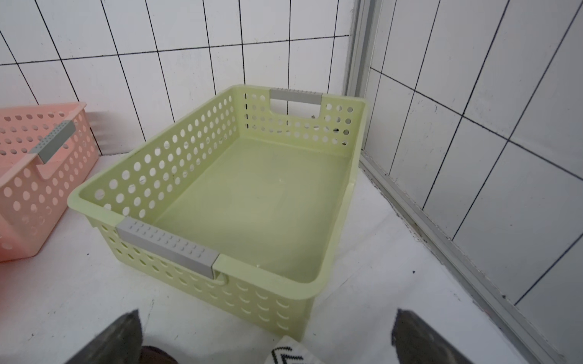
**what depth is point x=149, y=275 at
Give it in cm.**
Around 22.9 cm.

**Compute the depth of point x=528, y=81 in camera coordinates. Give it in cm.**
Around 24.0 cm.

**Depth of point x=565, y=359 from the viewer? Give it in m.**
Around 0.240 m.

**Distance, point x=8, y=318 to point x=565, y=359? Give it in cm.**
Around 46.5 cm.

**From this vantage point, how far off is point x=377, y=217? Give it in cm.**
Around 30.9 cm.

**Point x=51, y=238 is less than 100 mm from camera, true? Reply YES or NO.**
NO.

